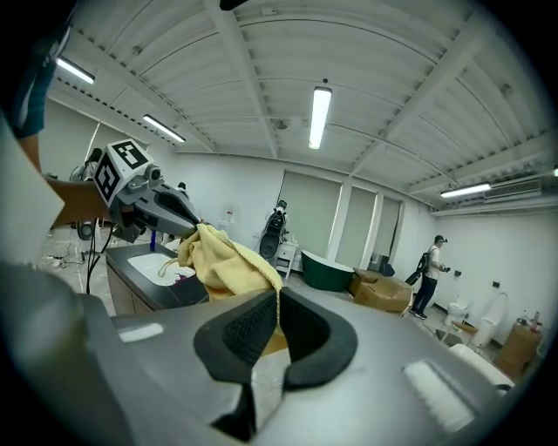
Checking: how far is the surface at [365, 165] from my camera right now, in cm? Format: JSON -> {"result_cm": 269.3}
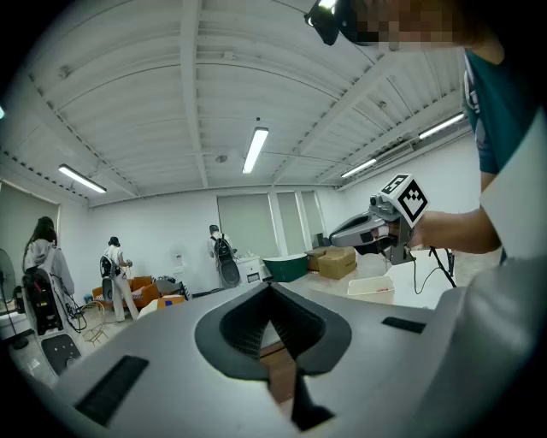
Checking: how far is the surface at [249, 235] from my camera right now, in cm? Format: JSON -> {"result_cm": 373.2}
